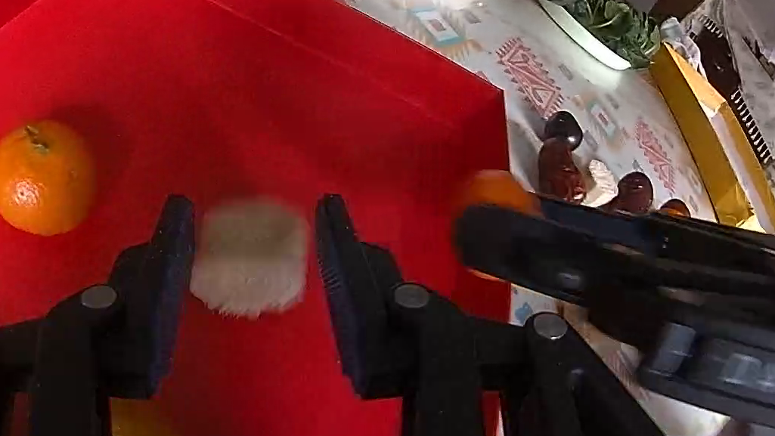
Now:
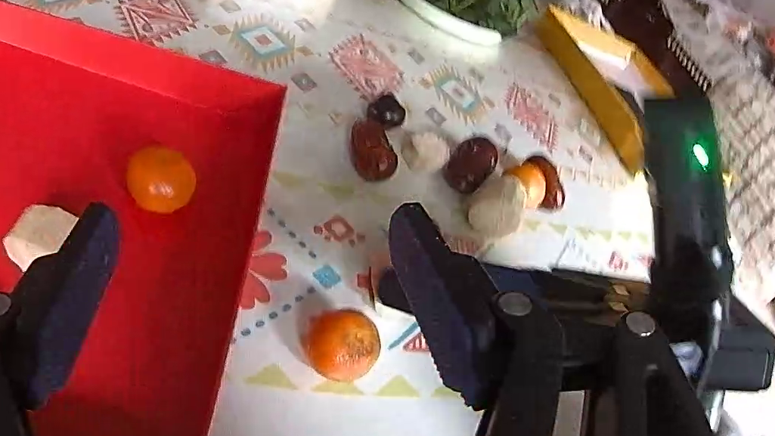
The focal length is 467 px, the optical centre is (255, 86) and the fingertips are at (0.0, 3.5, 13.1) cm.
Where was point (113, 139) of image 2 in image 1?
[296, 122]
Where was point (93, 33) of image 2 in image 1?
out of view
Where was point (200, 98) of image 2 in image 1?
[406, 87]
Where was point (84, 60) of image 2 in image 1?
[258, 11]
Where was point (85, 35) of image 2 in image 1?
out of view
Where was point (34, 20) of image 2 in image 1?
out of view
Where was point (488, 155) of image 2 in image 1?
[647, 193]
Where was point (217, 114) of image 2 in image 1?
[427, 109]
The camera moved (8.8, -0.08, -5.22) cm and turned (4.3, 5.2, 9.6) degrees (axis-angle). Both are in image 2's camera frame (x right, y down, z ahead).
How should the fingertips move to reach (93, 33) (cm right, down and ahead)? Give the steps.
Match in image 1: out of view, so can't triangulate
Estimated depth ≈ 28.2 cm
Right of the camera ≈ -10.3 cm
Down from the camera ≈ -3.4 cm
Offset = (right, down, depth) − fingertips = (-10.3, -3.4, 28.2) − (0.0, 3.5, 13.1) = (-10.3, -6.9, 15.1) cm
Between the fingers? no
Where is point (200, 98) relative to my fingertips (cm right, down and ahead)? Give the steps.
Match in image 1: (406, 87)
Lens distortion: small
Corrected for the turn = (406, 87) rotated by (-4.3, -5.2, -9.6) degrees = (362, 100)
Shift in x = 362 − 200 = 162 px
Pixels from centre = 362 − 255 = 107 px
Depth = (focal length × move right − pixels from centre × move ahead) ÷ shift = (467 × 8.8 − 107 × (-5.22)) ÷ 162 = (4109.6 − (-558.54)) ÷ 162 = 4668.14 ÷ 162 = 28.8 cm
Right of the camera = (x − centre x) × depth ÷ focal length = (200 − 255) × 28.8 ÷ 467 = -3.4 cm
Down from the camera = (y − centre y) × depth ÷ focal length = (98 − 86) × 28.8 ÷ 467 = 0.7 cm
Offset = (right, down, depth) − fingertips = (-3.4, 0.7, 28.8) − (0.0, 3.5, 13.1) = (-3.4, -2.8, 15.7) cm
Between the fingers? no
